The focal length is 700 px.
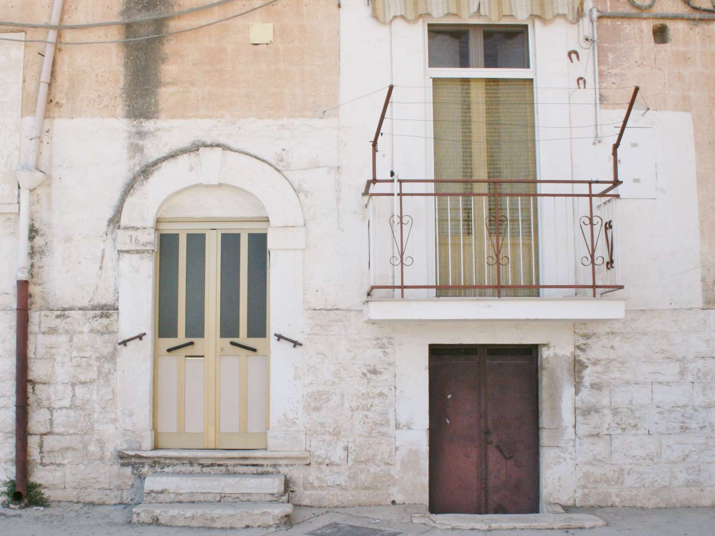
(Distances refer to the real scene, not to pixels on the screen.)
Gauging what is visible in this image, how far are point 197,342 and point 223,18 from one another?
3.33 m

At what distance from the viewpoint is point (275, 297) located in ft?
22.6

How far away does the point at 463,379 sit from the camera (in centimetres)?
709

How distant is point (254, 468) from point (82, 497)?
170 centimetres

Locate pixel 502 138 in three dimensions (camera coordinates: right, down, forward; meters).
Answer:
(1.49, -1.34, 7.38)

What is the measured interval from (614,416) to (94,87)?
6149 millimetres

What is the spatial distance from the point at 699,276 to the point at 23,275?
22.0 ft

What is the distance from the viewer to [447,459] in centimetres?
699

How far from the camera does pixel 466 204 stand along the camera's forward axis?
7205 mm

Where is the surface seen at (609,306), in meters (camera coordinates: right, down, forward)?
(2.29, 0.35, 6.54)

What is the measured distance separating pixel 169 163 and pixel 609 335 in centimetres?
470

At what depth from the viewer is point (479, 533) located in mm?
6010

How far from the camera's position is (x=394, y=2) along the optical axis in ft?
23.6

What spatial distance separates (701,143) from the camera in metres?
7.40

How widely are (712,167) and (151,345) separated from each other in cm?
593

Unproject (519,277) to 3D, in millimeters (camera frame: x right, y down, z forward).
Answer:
(1618, 95, 7140)

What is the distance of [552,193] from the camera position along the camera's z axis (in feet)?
22.0

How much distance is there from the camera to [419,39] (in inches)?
287
